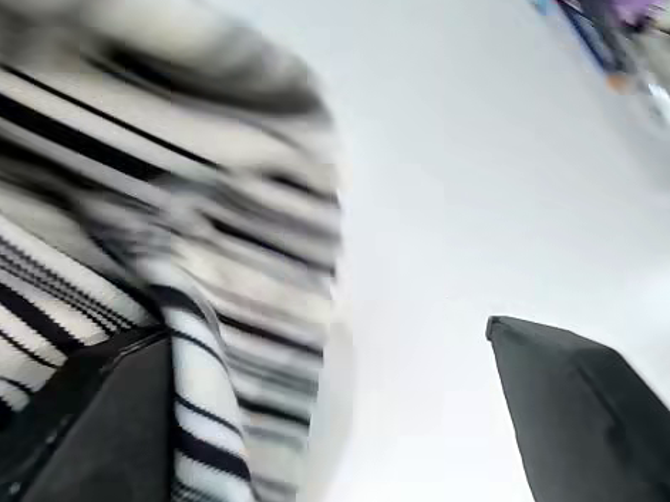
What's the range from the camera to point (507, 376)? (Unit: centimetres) Roughly 9.1 centimetres
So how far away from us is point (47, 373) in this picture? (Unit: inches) Roughly 3.0 inches
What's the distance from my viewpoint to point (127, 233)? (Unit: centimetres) Roughly 9.3 centimetres
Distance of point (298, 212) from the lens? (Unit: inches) Roughly 4.6 inches
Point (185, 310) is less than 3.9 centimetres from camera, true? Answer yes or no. No
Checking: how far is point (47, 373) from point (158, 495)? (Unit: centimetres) Roughly 3.0 centimetres
